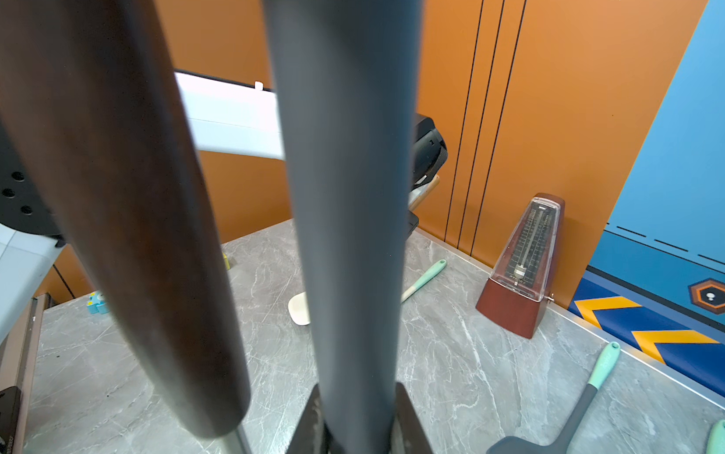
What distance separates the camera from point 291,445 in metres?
0.07

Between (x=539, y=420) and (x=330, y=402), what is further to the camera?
(x=539, y=420)

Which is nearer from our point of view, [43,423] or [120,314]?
[120,314]

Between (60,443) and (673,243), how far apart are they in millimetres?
822

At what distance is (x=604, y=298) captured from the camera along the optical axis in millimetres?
504

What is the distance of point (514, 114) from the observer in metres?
0.52

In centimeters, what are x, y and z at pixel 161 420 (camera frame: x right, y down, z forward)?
(-25.1, 22.5, 36.3)

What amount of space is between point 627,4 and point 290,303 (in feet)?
2.05

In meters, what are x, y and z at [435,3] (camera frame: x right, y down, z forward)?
(0.138, -0.395, 0.565)

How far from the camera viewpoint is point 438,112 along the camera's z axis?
2.078 feet

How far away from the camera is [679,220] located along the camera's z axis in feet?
1.33

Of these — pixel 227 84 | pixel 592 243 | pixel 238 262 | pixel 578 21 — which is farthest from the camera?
pixel 238 262

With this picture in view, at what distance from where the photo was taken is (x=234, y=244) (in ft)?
2.24

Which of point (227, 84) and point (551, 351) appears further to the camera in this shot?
point (551, 351)

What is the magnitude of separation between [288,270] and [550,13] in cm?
59.7

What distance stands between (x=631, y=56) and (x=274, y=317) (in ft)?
2.05

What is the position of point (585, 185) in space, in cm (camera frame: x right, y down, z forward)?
(35.6, -6.1, 47.4)

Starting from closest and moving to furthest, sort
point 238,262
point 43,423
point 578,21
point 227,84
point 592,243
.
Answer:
point 227,84
point 43,423
point 578,21
point 592,243
point 238,262

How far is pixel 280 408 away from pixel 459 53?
625 millimetres

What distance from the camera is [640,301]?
0.47 m

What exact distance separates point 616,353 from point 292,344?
1.603ft

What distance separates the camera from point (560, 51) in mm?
445

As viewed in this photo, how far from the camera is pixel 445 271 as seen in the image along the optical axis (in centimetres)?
61.0
